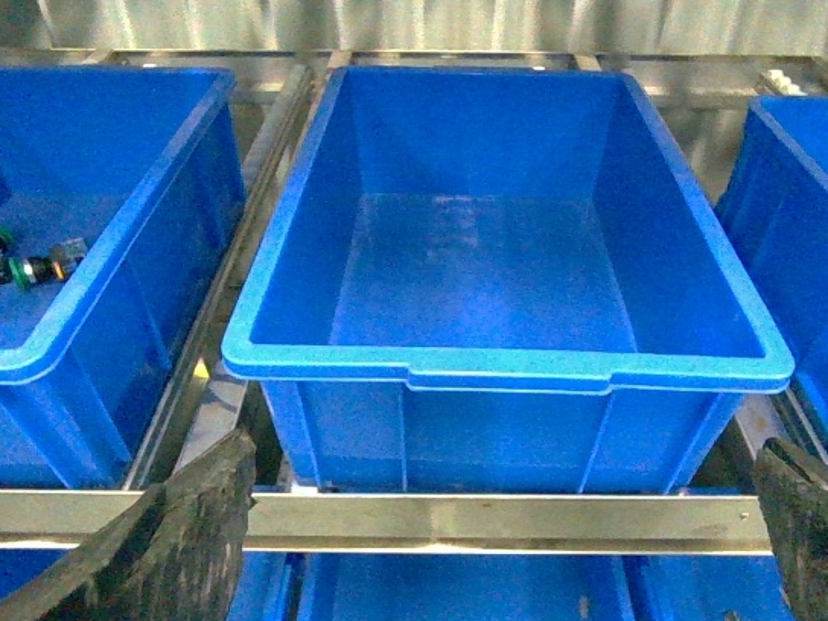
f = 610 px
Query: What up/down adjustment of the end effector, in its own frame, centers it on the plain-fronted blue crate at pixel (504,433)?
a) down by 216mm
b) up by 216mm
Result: a)
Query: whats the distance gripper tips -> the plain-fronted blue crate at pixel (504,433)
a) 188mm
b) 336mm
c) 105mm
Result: b)
